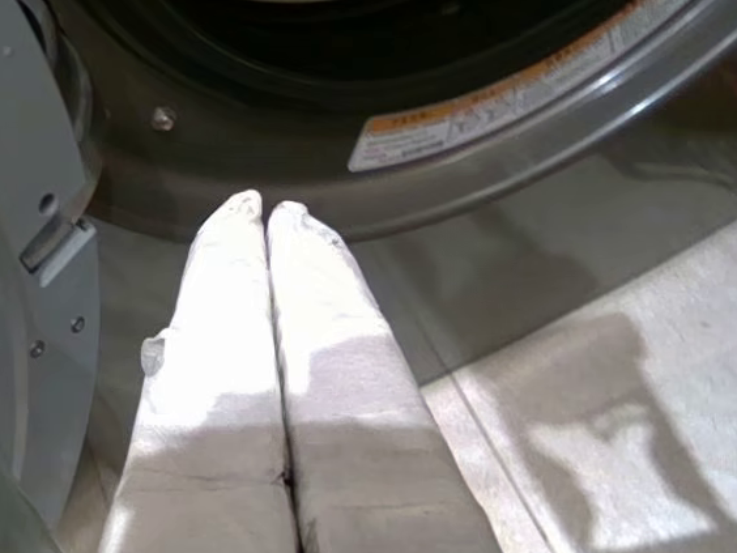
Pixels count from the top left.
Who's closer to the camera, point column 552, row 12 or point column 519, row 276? point column 552, row 12
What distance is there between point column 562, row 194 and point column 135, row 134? 0.322 meters
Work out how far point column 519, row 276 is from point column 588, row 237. 0.060 meters
